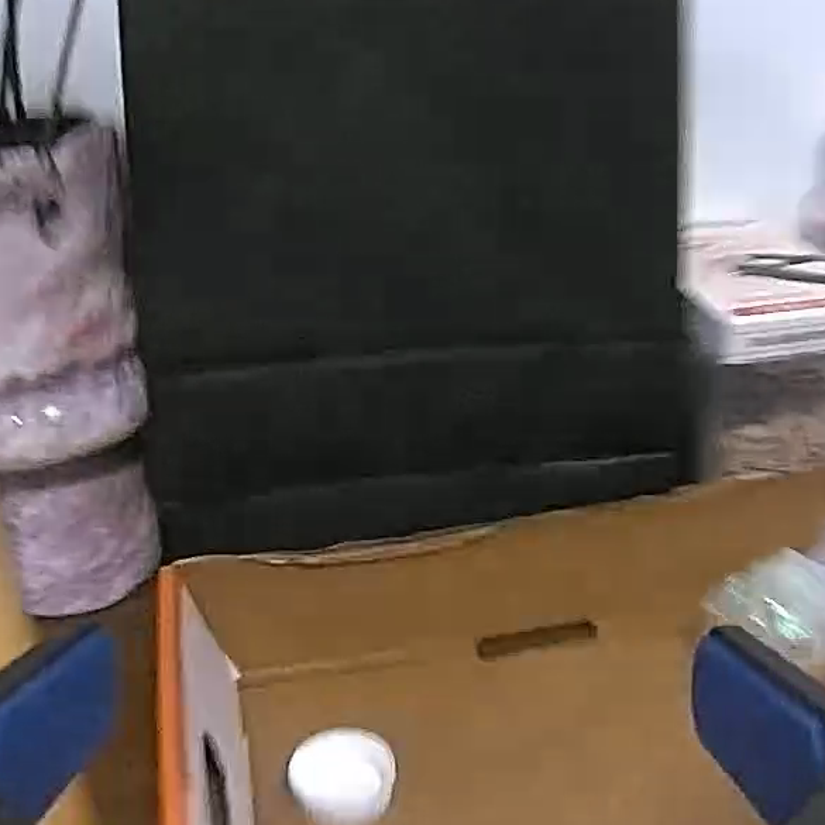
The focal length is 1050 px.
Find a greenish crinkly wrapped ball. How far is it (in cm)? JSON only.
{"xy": [786, 604], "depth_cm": 42.0}
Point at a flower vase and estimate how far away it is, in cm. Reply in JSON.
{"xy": [33, 333], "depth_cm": 44.2}
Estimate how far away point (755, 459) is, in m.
0.525
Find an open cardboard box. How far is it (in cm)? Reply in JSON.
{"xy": [519, 601], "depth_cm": 46.8}
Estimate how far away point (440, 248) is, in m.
0.467
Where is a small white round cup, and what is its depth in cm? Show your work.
Location: (341, 777)
Endpoints: (285, 781), (395, 781)
Apparent size = 395 - 285 = 110 px
Physical size ~ 4.3 cm
Distance from the camera = focal length * physical size / apparent size = 1050 * 4.3 / 110 = 41.0 cm
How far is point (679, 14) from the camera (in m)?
0.430
